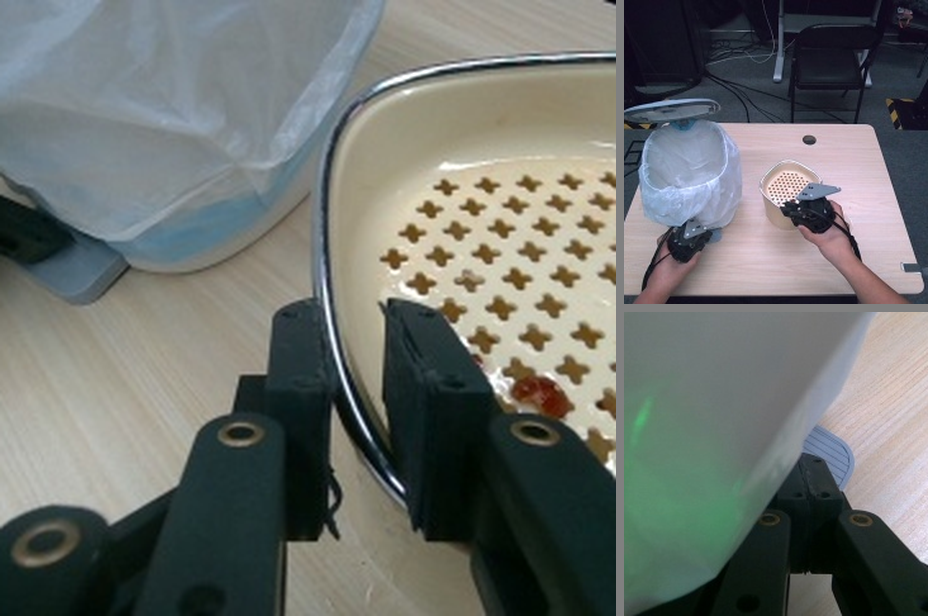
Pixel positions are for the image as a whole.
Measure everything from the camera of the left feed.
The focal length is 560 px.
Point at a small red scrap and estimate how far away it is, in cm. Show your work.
Pixel: (540, 393)
Endpoints: (512, 386), (572, 403)
Size in the image = √((572 − 512)² + (403 − 386)²) = 62 px
Physical size ≈ 1.3 cm
Depth = focal length × physical size / size in the image = 560 × 1.3 / 62 = 11.7 cm
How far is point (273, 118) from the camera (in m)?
0.218
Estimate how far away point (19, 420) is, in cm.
24.7
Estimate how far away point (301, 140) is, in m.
0.232
